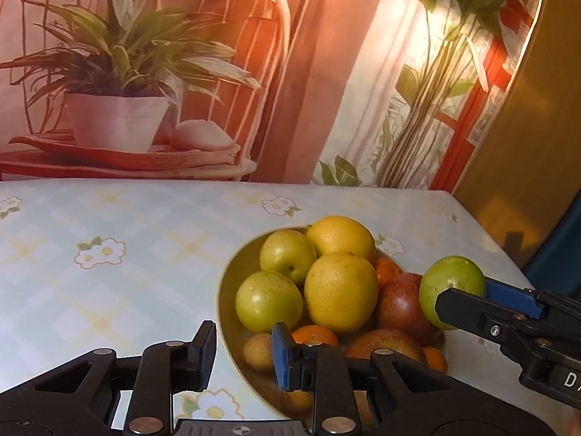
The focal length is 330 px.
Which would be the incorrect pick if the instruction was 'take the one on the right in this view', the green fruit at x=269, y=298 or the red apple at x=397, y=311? the green fruit
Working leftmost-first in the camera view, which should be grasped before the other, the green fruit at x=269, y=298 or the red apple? the green fruit
